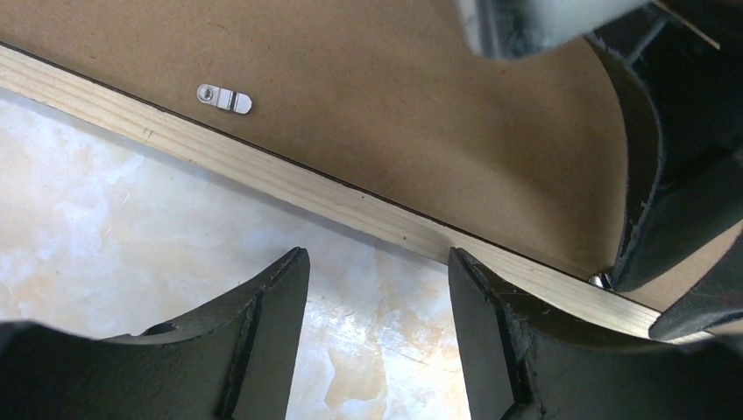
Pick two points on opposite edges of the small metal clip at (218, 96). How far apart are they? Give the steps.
Physical size ≈ 2.2 cm
Edges: (197, 91), (251, 106)
Size in the image = √((251 - 197)² + (106 - 91)²) = 56 px
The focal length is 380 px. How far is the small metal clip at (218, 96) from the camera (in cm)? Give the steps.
Distance from the camera = focal length × physical size / size in the image = 380 × 2.2 / 56 = 14.9 cm
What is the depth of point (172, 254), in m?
0.170
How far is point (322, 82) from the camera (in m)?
0.151
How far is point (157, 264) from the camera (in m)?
0.171
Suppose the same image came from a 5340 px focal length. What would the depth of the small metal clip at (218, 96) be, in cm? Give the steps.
Distance from the camera = focal length × physical size / size in the image = 5340 × 2.2 / 56 = 209.8 cm
